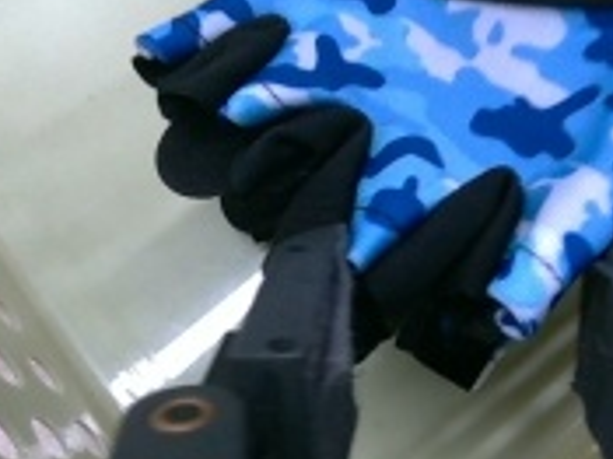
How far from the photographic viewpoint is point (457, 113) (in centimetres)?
11.4

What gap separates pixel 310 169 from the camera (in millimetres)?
118

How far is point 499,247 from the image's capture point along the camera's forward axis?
104mm

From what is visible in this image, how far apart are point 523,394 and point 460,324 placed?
0.061m

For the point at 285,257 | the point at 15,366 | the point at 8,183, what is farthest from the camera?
the point at 8,183

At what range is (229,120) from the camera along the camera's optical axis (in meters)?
0.123

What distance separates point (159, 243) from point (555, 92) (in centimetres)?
9.8

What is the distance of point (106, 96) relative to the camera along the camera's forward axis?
0.620ft

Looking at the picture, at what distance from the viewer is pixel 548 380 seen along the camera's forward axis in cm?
15.8

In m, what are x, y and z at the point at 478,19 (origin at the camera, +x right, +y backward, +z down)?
(0.028, -0.119, -0.034)

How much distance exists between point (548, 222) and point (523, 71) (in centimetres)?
3.0

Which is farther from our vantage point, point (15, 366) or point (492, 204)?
point (15, 366)

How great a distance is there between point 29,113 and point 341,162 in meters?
0.104

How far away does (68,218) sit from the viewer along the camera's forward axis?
18.0 cm

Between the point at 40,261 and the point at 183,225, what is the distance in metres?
0.032

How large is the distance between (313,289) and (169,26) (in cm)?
6.7

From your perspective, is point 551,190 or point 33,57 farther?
point 33,57

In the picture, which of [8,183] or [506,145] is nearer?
[506,145]

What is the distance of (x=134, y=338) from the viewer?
17.1cm

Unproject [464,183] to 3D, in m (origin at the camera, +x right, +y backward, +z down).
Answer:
(0.023, -0.108, -0.007)

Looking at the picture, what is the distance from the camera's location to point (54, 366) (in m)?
0.161

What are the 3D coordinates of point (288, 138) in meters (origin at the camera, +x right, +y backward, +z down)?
(-0.002, -0.117, -0.014)

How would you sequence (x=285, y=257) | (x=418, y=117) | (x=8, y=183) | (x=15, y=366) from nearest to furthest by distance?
(x=285, y=257)
(x=418, y=117)
(x=15, y=366)
(x=8, y=183)
